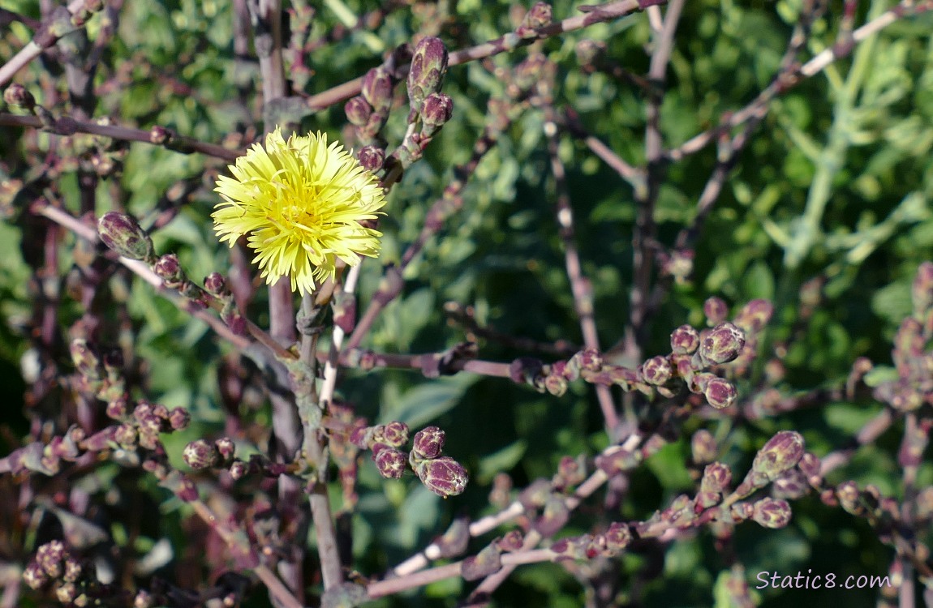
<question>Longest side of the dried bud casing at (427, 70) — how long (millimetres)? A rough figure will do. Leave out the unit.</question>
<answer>11</answer>
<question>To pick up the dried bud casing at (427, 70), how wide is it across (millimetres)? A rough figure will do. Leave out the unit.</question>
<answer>5</answer>
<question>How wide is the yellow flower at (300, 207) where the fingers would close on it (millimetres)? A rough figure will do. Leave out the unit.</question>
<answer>24</answer>
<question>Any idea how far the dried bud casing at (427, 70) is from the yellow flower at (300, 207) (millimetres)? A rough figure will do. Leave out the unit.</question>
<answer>27</answer>
